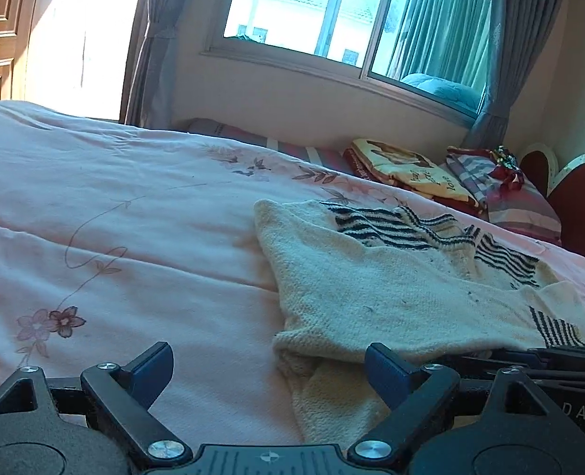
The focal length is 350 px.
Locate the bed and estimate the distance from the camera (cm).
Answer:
[91, 239], 22.5 cm

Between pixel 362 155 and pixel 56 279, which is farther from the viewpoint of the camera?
pixel 362 155

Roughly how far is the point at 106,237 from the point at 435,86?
2550 mm

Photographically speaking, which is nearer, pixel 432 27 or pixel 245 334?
pixel 245 334

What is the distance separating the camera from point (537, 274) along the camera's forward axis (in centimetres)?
38.3

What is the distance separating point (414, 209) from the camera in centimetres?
42.9

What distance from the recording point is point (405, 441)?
63 millimetres

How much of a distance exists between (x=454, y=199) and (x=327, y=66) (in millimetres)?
1011

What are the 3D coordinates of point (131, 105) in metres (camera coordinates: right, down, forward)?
(-0.835, -0.714, 1.629)

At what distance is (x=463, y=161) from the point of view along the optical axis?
170.5cm

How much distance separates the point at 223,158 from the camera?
0.406 m

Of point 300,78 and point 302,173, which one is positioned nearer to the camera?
point 302,173

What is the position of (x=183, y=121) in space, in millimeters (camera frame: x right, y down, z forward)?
(-586, -642, 1796)

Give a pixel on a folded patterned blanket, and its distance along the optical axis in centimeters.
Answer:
(407,171), 145.3 centimeters

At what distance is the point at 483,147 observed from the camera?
1916mm

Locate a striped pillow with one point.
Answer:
[506, 197]

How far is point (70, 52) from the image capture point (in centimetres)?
191.0

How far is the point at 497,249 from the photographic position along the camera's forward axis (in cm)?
40.4

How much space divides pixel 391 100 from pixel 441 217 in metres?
1.654

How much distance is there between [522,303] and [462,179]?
5.017ft

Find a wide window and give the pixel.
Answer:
(346, 18)
